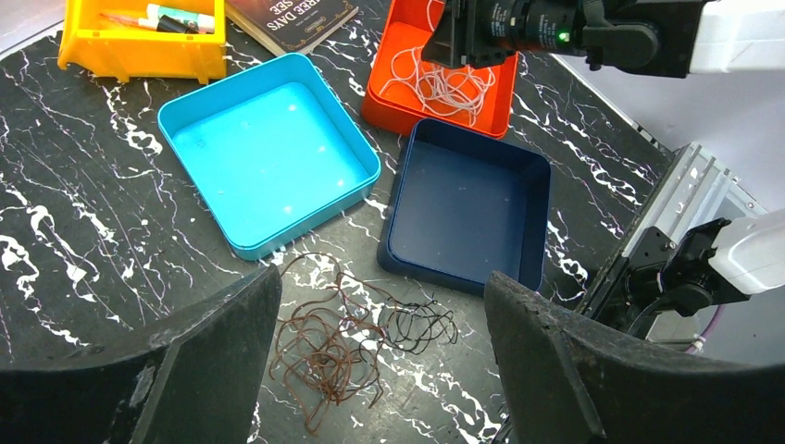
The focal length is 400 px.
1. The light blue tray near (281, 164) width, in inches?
7.5 in
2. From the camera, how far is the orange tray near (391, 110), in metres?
0.490 m
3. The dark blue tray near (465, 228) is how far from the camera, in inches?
20.1 in
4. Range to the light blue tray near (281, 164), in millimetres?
483 mm
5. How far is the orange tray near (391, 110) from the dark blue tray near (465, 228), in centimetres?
17.4 cm
